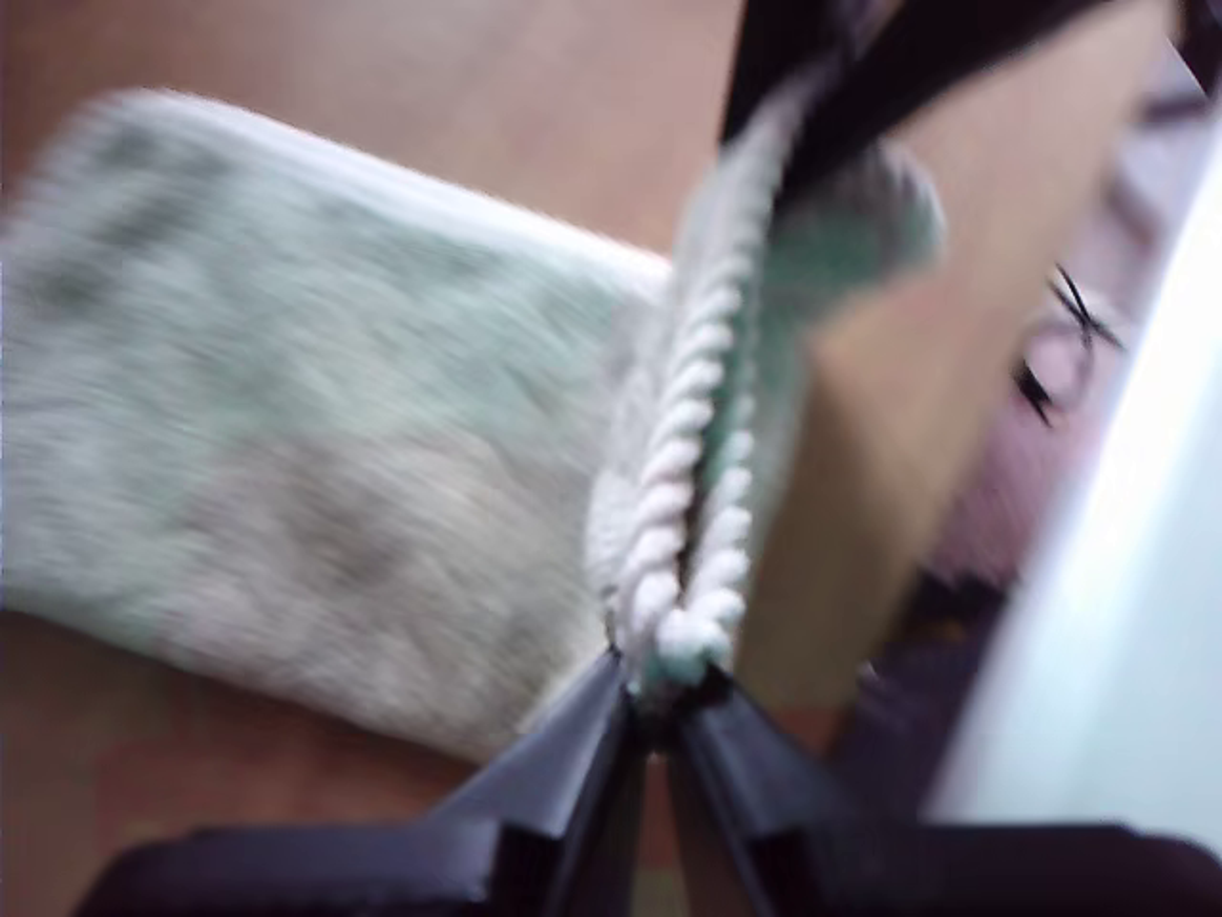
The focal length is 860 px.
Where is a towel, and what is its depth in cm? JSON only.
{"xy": [316, 377], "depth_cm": 21.1}
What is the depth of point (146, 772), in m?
0.192
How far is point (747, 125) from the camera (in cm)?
14.7
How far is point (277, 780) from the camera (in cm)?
19.4
